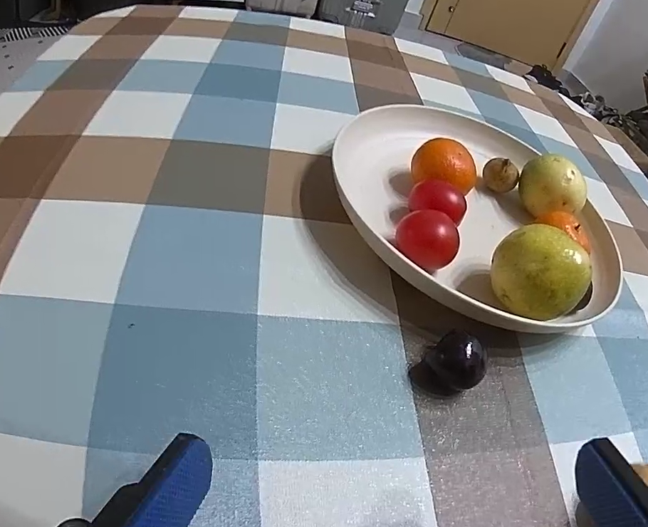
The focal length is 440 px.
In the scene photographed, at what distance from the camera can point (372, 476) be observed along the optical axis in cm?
18.7

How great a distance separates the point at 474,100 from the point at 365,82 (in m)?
0.156

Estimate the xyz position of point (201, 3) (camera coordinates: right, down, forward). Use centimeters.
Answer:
(-66.0, -130.5, 186.9)

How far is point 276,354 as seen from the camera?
222 millimetres

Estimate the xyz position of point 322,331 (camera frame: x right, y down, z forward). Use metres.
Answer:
(-0.001, 0.037, 0.238)

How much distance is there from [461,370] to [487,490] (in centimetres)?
6.5

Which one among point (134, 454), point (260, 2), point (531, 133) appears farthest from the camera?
point (260, 2)

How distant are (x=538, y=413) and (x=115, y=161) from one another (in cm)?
33.8

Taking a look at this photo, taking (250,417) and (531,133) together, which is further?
(531,133)

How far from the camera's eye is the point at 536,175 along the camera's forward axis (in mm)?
328

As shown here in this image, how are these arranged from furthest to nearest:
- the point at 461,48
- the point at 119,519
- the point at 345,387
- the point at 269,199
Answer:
the point at 461,48 → the point at 269,199 → the point at 345,387 → the point at 119,519

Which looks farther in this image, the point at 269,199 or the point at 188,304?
the point at 269,199

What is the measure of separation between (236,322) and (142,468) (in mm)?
92

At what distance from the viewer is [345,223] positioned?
30.2cm

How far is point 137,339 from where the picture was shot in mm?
211

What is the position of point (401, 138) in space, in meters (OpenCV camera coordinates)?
(0.065, -0.111, 0.373)

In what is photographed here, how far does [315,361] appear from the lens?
0.737ft

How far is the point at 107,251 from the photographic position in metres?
0.244

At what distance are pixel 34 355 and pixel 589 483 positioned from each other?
24.3 centimetres

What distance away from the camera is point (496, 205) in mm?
354

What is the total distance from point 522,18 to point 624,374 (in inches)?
125.62

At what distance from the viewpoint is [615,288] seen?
27.6cm

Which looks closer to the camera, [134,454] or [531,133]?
[134,454]
